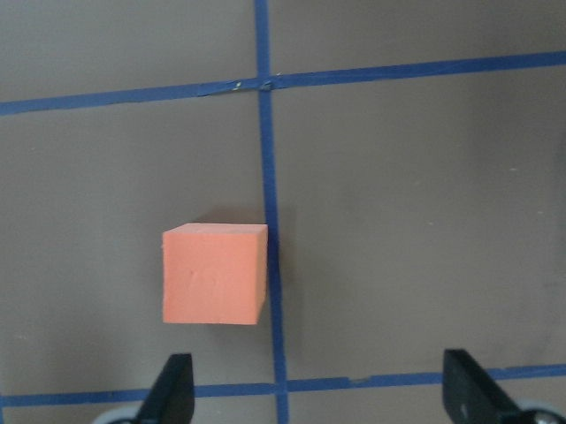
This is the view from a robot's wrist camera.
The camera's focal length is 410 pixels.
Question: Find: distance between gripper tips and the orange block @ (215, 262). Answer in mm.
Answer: Measured at the fingertips, my distance to the orange block @ (215, 262) is 118 millimeters.

